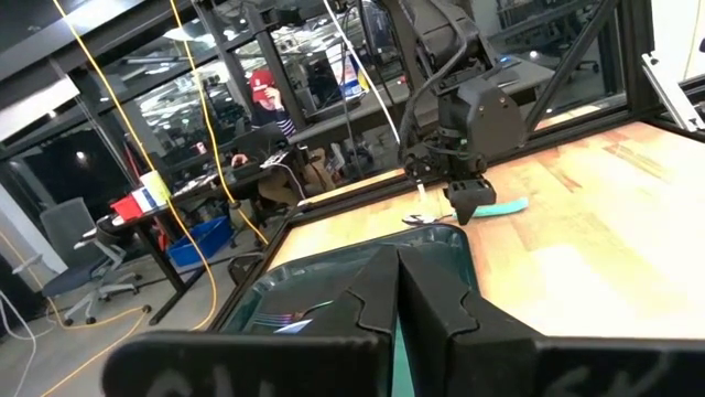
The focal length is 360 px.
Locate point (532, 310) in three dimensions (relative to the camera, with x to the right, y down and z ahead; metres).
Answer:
(0.178, 0.109, 0.355)

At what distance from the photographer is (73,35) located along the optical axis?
10.419 ft

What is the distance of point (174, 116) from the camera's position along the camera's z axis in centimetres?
357.8

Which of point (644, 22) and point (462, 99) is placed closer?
point (462, 99)

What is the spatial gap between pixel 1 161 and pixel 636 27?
5.028 metres

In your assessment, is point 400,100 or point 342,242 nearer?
point 342,242

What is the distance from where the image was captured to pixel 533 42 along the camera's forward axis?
337.8 centimetres

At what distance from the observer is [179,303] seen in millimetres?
2893

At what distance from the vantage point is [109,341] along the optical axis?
2.758 m

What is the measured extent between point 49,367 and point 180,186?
1.846 m

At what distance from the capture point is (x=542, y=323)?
1.107 feet

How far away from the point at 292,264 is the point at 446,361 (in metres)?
0.569

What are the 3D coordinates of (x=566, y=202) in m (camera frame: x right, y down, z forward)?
(0.298, 0.000, 0.499)

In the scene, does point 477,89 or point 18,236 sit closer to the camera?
point 477,89

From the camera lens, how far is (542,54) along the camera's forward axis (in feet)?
11.219

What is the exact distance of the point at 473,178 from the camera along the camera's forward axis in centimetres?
49.3

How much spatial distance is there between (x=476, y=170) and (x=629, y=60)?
0.390 m
